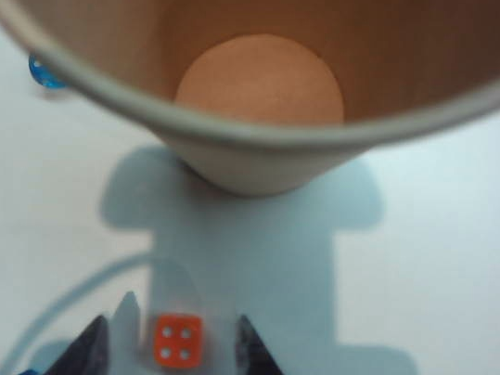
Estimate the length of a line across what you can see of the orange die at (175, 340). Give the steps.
True size ~ 1.3 cm
Edges: (153, 339), (203, 342)
Apparent size = sqrt((203 - 153)**2 + (342 - 339)**2) = 50 px
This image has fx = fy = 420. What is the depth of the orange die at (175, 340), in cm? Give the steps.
Depth = focal length * true size / apparent size = 420 * 1.3 / 50 = 10.9 cm
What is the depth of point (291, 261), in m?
0.12
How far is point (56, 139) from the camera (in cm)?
13.6
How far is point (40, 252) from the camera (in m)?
0.13
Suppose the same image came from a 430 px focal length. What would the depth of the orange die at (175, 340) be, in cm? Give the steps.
Depth = focal length * true size / apparent size = 430 * 1.3 / 50 = 11.2 cm
